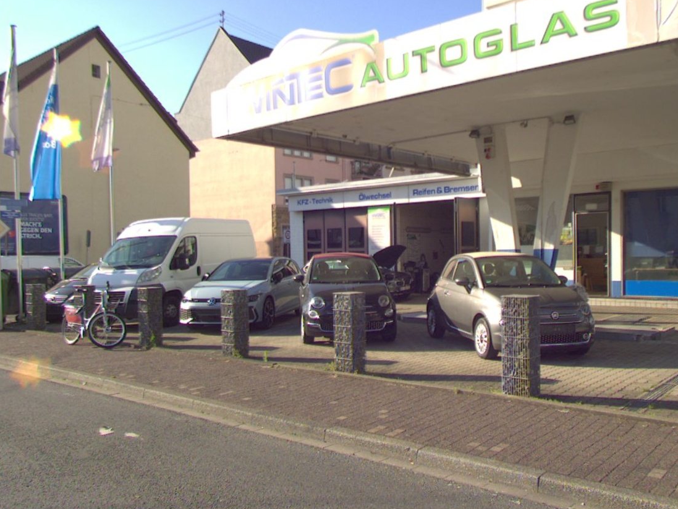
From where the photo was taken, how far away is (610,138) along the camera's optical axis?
13843 mm

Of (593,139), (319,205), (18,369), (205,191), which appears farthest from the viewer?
(205,191)

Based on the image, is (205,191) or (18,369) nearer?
(18,369)

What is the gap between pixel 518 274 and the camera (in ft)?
34.3

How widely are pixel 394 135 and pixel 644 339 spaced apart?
6.23 meters

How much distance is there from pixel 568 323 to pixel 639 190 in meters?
9.37

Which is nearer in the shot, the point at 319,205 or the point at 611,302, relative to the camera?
the point at 611,302

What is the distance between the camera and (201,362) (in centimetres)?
926

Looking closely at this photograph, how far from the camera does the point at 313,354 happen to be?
957 centimetres

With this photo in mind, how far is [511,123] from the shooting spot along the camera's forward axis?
1222 centimetres

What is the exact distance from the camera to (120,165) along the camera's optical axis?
33000mm

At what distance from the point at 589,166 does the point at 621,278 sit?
302 cm

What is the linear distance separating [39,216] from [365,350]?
2652cm

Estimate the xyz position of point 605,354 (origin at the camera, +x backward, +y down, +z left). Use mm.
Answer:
(-8925, 1420, -3917)

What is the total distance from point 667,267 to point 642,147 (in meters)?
3.07

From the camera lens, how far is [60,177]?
17982mm

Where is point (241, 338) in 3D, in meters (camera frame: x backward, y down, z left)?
(-9.27, 1.23, 1.44)

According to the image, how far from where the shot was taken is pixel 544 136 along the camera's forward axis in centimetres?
1348

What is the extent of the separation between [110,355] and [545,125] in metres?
9.24

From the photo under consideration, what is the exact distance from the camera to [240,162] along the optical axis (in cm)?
4351

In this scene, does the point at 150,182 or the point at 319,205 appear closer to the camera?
the point at 319,205

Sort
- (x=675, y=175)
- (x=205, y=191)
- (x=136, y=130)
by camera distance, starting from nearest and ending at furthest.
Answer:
(x=675, y=175) < (x=136, y=130) < (x=205, y=191)

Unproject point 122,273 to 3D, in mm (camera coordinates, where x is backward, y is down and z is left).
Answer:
(-13513, 402, 4683)
